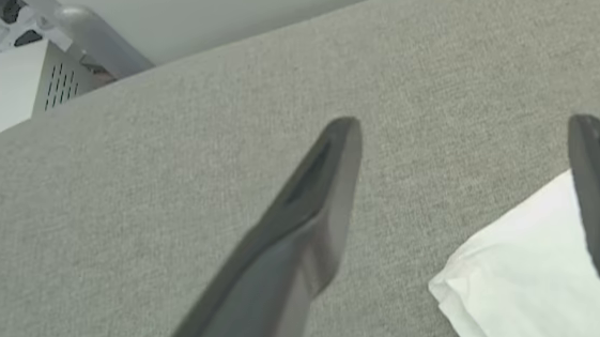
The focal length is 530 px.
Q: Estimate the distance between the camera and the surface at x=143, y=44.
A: 26.7 in
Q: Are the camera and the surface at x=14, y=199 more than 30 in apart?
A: No
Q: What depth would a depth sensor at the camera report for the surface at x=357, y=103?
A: 11.4 in
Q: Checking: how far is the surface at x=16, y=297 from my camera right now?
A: 12.7 in
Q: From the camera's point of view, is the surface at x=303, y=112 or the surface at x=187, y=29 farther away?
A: The surface at x=187, y=29
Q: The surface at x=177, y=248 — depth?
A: 11.5 in
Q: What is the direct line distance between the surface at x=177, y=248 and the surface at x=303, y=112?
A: 3.7 in
